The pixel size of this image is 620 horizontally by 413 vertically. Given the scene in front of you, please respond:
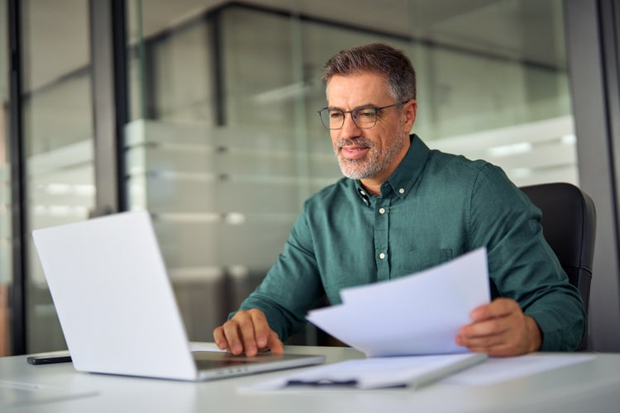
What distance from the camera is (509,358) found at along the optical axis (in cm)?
114

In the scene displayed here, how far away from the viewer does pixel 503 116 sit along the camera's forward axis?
98.3 inches

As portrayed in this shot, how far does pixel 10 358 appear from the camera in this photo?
5.53ft

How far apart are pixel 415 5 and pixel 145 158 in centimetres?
153

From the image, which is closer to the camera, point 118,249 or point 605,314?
point 118,249

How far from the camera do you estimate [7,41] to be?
4.58 m

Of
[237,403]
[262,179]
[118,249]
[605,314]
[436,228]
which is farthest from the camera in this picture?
[262,179]

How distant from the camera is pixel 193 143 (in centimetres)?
361

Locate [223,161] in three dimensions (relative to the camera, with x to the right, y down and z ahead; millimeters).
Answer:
(-410, -214, 3596)

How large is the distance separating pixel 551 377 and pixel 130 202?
3033mm

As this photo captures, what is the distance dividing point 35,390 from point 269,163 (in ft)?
8.18

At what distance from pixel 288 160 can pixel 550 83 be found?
1.48 metres

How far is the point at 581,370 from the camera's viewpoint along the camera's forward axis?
0.99 meters

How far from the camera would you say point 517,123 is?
2.44 meters

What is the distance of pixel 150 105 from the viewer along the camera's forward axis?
3.69m

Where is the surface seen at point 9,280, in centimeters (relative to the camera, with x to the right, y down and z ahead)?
(-178, 44, 447)

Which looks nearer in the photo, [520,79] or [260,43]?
[520,79]

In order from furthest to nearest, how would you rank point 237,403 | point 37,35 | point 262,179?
point 37,35
point 262,179
point 237,403

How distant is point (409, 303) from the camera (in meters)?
0.99

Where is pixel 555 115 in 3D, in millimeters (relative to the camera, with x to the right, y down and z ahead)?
(755, -280, 2322)

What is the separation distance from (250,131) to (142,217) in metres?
2.64

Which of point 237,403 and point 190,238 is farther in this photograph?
point 190,238

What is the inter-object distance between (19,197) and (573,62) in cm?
336
